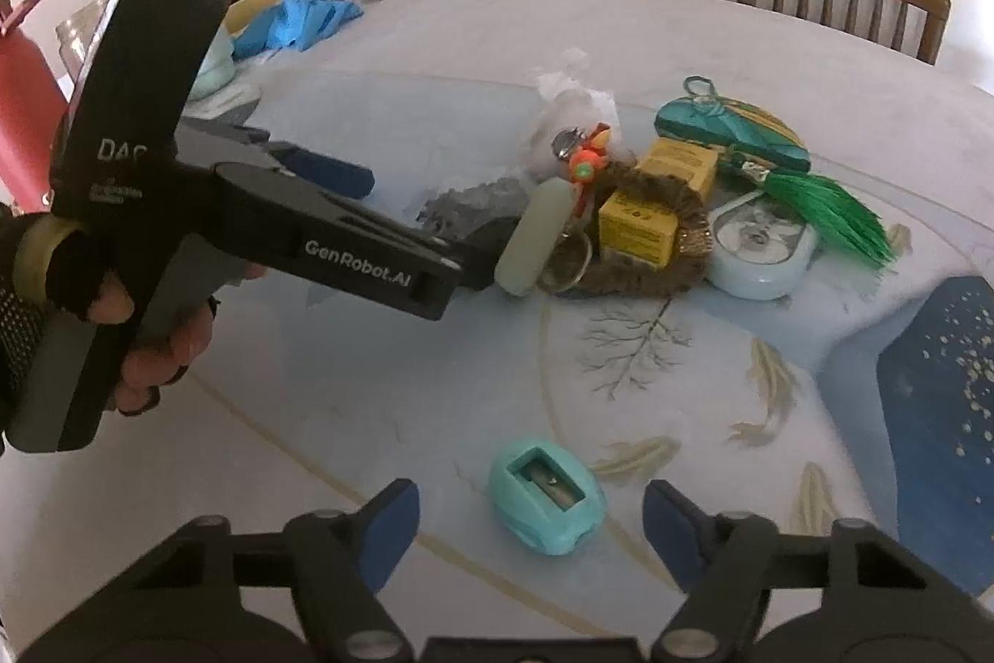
Query: What's the end-to-end length of the box at pixel x=643, y=229?
Result: 0.033 metres.
Query: How wide is the box at pixel x=643, y=229 from the gripper's point of view?
Result: 0.023 metres.
Query: What's the range from the camera to the box at pixel x=643, y=229?
Result: 0.207 metres.
Query: What's the distance to the green tassel from the camera position?
Result: 0.226 metres.
